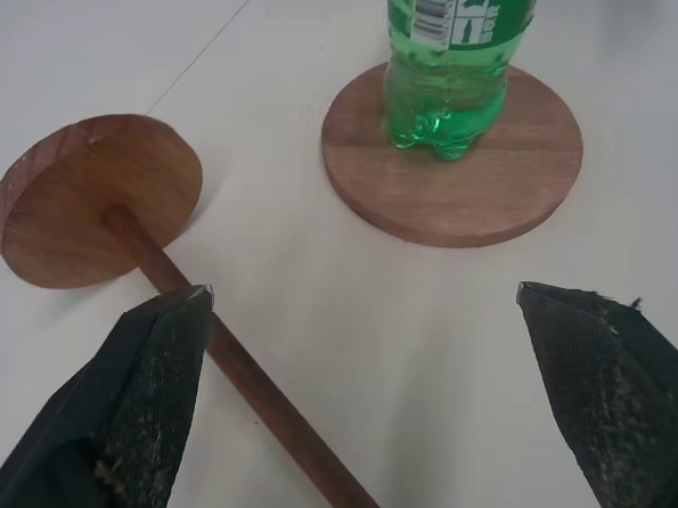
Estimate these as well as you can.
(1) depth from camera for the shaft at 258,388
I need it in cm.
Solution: 15.8
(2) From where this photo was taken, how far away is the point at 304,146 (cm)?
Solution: 26.6
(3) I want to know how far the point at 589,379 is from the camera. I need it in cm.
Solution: 7.6
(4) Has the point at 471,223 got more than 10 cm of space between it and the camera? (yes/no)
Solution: yes
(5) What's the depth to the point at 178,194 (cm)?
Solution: 21.1
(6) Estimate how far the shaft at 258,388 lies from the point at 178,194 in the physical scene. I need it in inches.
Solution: 4.1
